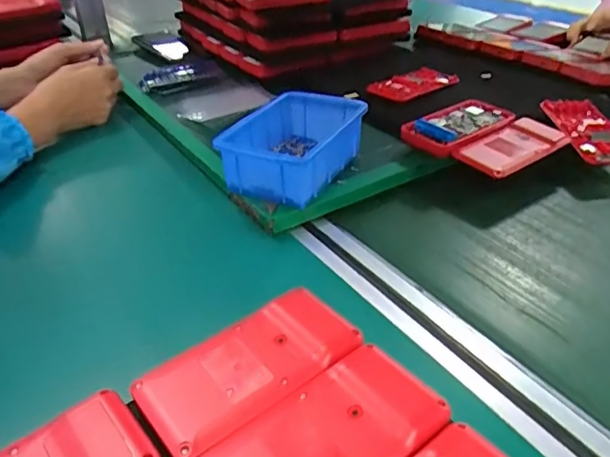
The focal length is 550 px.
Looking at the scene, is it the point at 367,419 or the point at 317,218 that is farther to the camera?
the point at 317,218

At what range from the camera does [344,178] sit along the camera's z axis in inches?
20.98

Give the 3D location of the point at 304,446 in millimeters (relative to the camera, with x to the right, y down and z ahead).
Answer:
(0, 103, 257)

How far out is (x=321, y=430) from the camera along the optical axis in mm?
263

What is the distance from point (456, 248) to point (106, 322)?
441 millimetres

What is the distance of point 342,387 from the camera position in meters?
0.282

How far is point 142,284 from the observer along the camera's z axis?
67.1cm

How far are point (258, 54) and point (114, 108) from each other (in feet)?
0.687

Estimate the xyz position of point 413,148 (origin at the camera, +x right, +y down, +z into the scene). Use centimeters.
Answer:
(12.1, -9.0, 61.2)

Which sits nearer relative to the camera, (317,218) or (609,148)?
(317,218)

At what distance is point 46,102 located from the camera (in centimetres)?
64.4

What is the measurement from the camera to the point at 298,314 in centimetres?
32.1

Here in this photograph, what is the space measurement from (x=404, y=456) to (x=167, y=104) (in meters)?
0.615

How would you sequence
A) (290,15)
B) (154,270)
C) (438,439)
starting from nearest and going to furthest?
1. (438,439)
2. (154,270)
3. (290,15)

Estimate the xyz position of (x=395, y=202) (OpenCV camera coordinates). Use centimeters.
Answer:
(9.0, -2.5, 53.7)

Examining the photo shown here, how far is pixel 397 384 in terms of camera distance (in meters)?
0.280

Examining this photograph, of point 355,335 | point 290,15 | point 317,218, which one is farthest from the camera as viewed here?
point 290,15

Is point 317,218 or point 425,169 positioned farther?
point 425,169

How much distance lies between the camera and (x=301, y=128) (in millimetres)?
598

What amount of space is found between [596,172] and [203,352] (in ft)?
1.458

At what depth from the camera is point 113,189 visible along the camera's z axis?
62.5cm

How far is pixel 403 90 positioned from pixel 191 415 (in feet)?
1.747

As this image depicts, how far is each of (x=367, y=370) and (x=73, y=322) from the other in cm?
48.9
